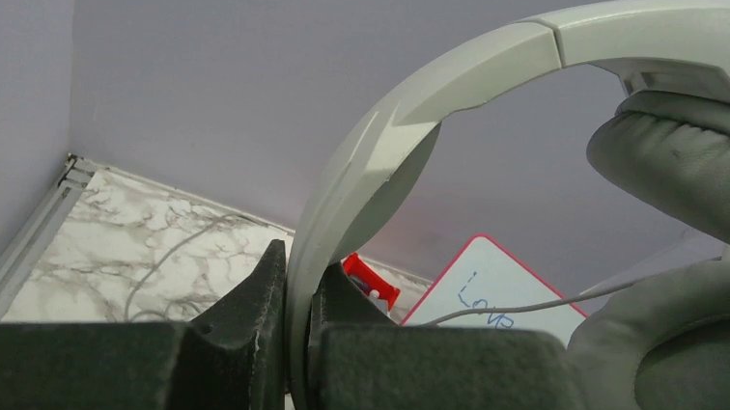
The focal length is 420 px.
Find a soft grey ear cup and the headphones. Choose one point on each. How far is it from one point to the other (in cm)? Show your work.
Soft grey ear cup: at (659, 147), depth ≈ 9.4 cm
Headphones: at (654, 40), depth ≈ 8.2 cm
Offset in the image plane ≈ 2.3 cm
Depth offset = 9.4 - 8.2 = 1.2 cm
Total distance = √(offset in the image plane² + depth offset²) = √(2.3² + 1.2²) = 2.6 cm
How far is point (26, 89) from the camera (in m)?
0.549
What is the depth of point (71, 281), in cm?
64.6
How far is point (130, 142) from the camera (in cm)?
77.4
